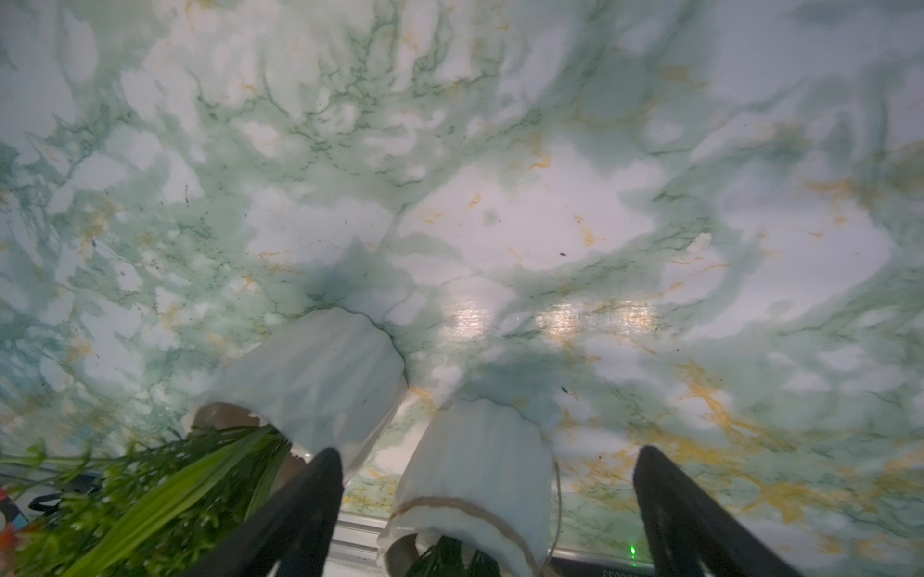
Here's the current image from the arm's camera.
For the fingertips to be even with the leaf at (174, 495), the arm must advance 1.4 centimetres.
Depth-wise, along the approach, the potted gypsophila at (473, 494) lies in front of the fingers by 3.8 centimetres.
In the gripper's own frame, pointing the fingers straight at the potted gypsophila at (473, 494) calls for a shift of 0.2 centimetres to the left and 7.1 centimetres down.
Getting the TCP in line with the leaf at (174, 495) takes 11.8 centimetres to the left and 3.7 centimetres down.
